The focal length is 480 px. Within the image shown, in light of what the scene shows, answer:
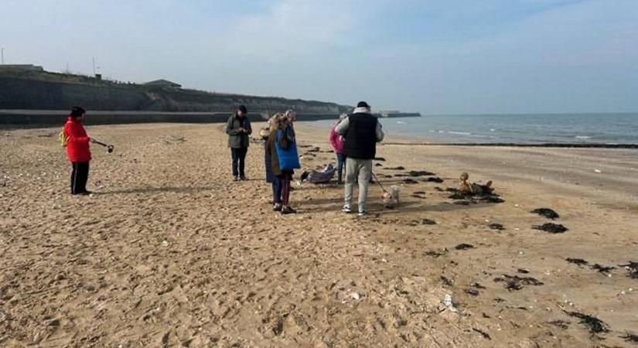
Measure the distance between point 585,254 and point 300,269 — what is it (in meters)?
3.66

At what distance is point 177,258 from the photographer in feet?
18.2

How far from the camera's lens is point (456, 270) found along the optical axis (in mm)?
5359

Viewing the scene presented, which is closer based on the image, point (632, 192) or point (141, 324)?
point (141, 324)

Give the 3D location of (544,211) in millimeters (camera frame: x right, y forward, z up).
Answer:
(3984, 8414, -662)

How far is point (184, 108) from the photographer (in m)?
74.2

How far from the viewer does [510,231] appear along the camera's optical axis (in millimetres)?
7160

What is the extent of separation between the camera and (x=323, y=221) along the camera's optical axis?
7.45m

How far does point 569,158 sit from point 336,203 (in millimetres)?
15943

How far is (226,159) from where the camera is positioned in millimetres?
16078

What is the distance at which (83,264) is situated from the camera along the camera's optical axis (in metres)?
5.27

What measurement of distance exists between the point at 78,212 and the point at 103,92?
172 ft

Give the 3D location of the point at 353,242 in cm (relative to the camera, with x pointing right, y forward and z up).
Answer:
(45, 630, -90)

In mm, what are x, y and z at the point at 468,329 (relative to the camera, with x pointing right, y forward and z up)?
(1229, 3926, -1283)

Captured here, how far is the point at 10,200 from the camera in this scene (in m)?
8.57

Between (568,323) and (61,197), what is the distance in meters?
8.54

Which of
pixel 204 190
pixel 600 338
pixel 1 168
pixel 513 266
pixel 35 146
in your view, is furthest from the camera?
pixel 35 146

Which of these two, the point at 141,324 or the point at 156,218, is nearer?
the point at 141,324

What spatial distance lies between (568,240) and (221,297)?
4985mm

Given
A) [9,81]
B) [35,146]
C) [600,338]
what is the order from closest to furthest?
[600,338] → [35,146] → [9,81]

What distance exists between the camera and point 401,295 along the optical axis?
4602 mm

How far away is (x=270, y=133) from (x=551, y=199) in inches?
242

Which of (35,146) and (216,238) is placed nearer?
(216,238)
